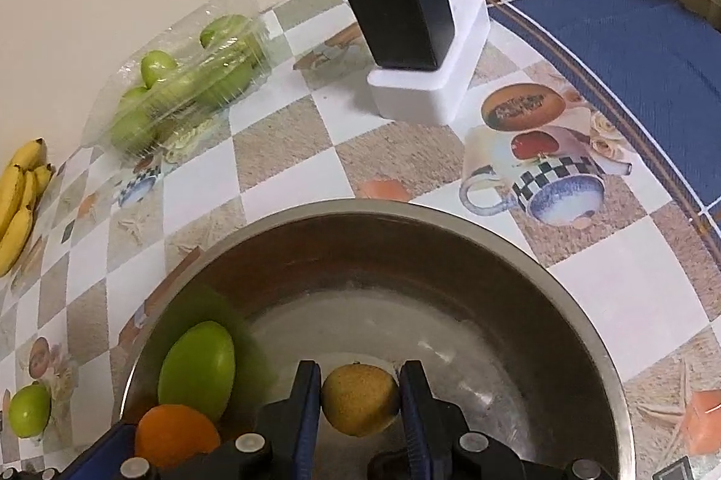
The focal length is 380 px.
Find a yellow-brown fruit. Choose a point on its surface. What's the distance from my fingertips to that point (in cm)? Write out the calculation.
Where the fingertips would meet: pixel (358, 379), depth ≈ 12.9 cm
Yellow-brown fruit: pixel (358, 399), depth ≈ 11.1 cm
Forward = object depth - fingertip depth = 11.1 - 12.9 = -1.8 cm
Right of the fingertips ≈ 0.0 cm
Down from the fingertips ≈ 0.1 cm
Straight-line distance = sqrt(forward^2 + right^2 + down^2) = sqrt((-1.8)^2 + 0.0^2 + 0.1^2) = 1.8 cm
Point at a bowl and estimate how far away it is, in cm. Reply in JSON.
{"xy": [501, 324], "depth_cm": 13.9}
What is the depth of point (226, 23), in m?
0.278
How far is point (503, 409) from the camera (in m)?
0.136
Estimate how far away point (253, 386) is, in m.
0.174
